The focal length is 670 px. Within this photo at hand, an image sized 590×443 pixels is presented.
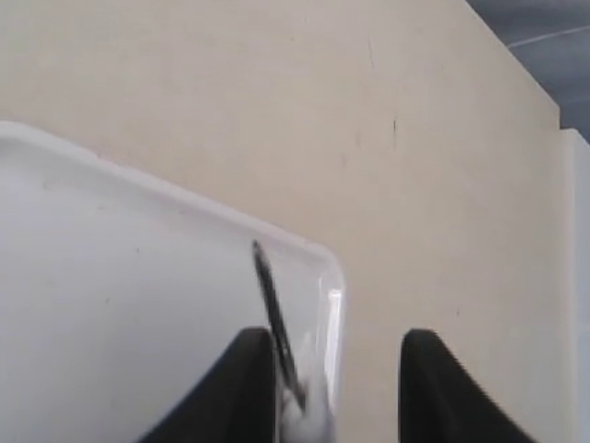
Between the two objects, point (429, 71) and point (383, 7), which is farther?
point (429, 71)

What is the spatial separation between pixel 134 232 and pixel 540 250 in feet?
1.98

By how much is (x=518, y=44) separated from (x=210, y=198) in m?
0.70

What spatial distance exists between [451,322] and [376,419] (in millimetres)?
144

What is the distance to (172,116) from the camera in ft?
1.12

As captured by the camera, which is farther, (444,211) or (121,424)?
(444,211)

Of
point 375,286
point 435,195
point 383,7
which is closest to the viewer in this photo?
point 375,286

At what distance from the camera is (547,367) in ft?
2.51

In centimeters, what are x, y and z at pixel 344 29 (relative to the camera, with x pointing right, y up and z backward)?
(3.5, 13.9, -47.9)

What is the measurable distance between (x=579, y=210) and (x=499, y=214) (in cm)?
26.3

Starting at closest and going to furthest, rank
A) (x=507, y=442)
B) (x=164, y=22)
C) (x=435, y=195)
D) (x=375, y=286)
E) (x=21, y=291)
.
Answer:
(x=507, y=442) < (x=21, y=291) < (x=164, y=22) < (x=375, y=286) < (x=435, y=195)

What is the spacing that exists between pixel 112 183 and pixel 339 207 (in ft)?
0.62

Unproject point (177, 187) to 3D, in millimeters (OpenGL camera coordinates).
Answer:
(-57, 17, -329)

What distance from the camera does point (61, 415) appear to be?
10.95 inches

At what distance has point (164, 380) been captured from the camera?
0.32 m

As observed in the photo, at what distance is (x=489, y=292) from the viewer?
65.4cm

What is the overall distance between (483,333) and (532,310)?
14.8 cm

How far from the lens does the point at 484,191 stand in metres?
0.67

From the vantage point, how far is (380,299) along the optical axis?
19.14 inches

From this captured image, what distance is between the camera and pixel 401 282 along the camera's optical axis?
512mm

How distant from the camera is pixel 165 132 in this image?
33.6 cm

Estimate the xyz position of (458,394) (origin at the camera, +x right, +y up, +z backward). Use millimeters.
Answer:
(23, -24, -92)

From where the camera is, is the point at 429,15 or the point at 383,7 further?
the point at 429,15
